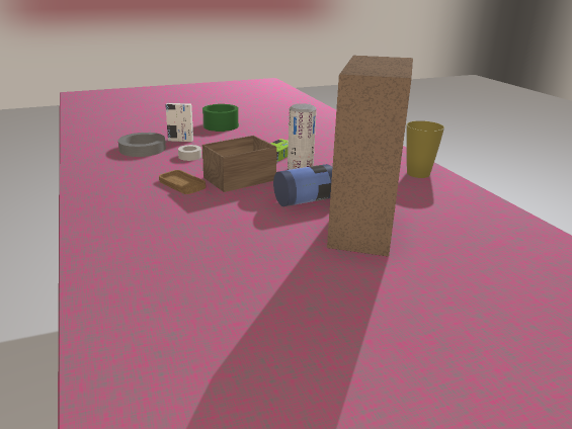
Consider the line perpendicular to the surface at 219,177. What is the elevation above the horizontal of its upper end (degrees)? 0
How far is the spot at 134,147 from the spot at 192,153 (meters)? 0.133
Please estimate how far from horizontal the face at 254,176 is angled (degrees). 90
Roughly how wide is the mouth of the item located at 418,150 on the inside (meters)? 0.068
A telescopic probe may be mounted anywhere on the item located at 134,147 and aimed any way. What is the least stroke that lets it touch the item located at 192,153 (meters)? 0.047
